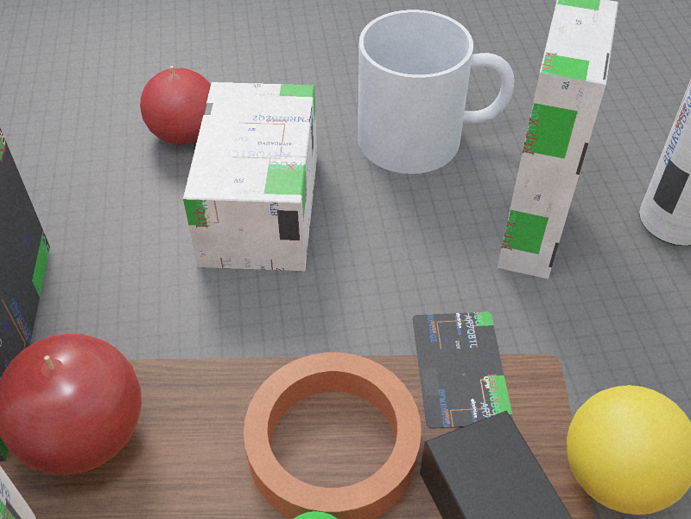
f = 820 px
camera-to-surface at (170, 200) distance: 63.4 centimeters
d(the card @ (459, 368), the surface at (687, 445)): 14.9 centimeters
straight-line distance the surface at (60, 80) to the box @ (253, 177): 28.6 centimeters
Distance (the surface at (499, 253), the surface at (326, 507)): 24.0 centimeters
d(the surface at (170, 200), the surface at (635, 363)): 35.8 centimeters
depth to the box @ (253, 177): 54.8 centimeters
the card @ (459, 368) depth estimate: 53.1 centimeters
